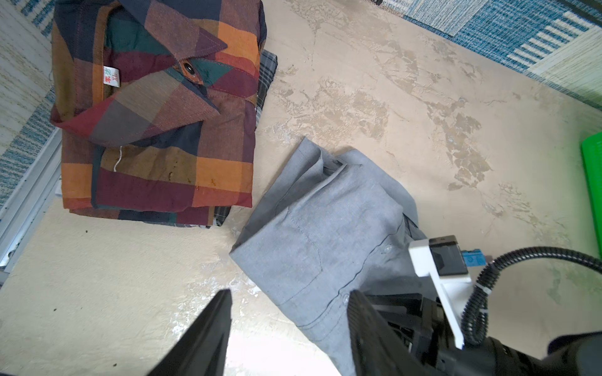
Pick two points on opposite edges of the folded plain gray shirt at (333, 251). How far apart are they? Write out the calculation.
Physical size ≈ 26.3 cm
Opposite edges: (277, 305), (402, 186)
Apparent size = √((402 - 277)² + (305 - 186)²) = 173 px
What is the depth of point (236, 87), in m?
0.253
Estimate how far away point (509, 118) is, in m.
0.456
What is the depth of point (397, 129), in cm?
39.0
